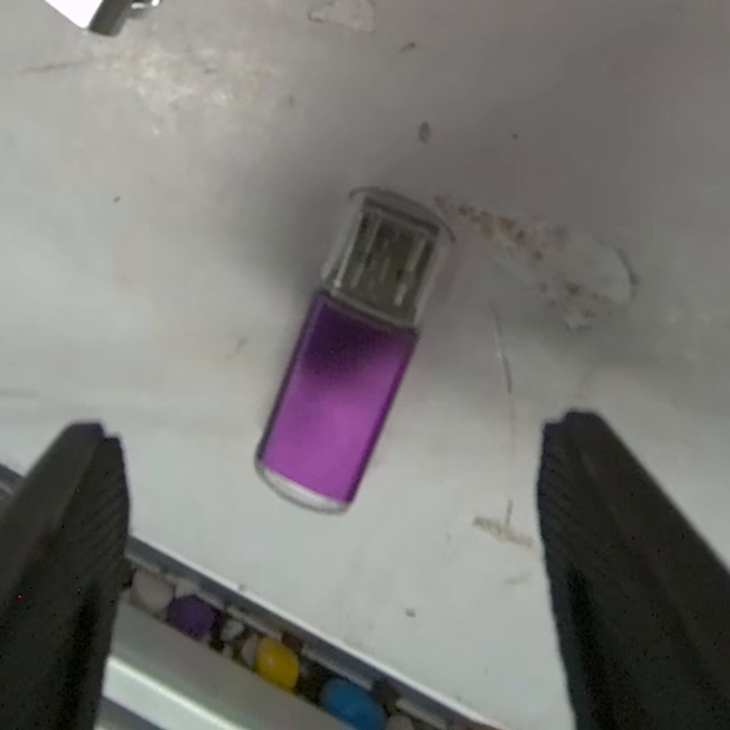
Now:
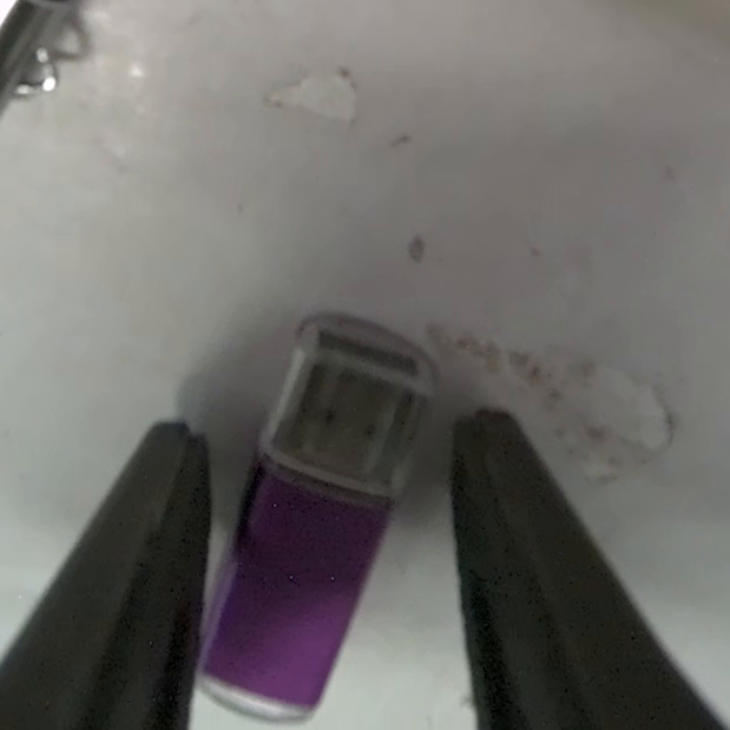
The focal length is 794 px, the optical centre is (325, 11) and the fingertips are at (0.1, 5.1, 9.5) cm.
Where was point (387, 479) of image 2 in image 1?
[411, 314]
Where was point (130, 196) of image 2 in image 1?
[212, 90]
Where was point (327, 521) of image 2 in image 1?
[365, 344]
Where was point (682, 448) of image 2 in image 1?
[643, 303]
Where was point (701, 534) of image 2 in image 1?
[666, 379]
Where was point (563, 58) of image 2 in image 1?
out of view
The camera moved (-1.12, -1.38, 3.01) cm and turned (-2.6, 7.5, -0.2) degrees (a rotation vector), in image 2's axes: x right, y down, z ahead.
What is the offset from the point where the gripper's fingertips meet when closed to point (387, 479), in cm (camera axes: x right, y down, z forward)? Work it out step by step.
Match in image 1: (411, 314)
Lens distortion: small
Without the rotation = (411, 314) rotated by (2.6, -7.5, 0.2) degrees = (305, 272)
Parallax in y = 272 − 479 = -207 px
Pixels from centre = 272 − 11 = 261 px
Depth = (focal length × move down − pixels from centre × move ahead) / parallax = (794 × (-1.38) − 261 × 3.01) / (-207) = (-1095.72 − 785.61) / (-207) = -1881.33 / (-207) = 9.1 cm
Right of the camera ≈ 0.7 cm
Down from the camera ≈ 5.0 cm
From the fingertips = (right, down, depth) − fingertips = (0.7, 5.0, 9.1) − (0.1, 5.1, 9.5) = (0.6, -0.1, -0.4) cm
If I closed now, would that point be between the fingertips? yes
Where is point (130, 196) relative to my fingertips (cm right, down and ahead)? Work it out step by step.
Match in image 1: (212, 90)
Lens distortion: small
Without the rotation = (212, 90) rotated by (2.6, -7.5, 0.2) degrees = (104, 55)
Parallax in y = 55 − 196 = -141 px
Pixels from centre = 55 − 11 = 44 px
Depth = (focal length × move down − pixels from centre × move ahead) / parallax = (794 × (-1.38) − 44 × 3.01) / (-141) = (-1095.72 − 132.44) / (-141) = -1228.16 / (-141) = 8.7 cm
Right of the camera = (x − centre x) × depth / focal length = (130 − 325) × 8.7 / 794 = -2.1 cm
Down from the camera = (y − centre y) × depth / focal length = (196 − 11) × 8.7 / 794 = 2.0 cm
From the fingertips = (right, down, depth) − fingertips = (-2.1, 2.0, 8.7) − (0.1, 5.1, 9.5) = (-2.2, -3.1, -0.8) cm
If I closed now, would that point be between the fingertips? no
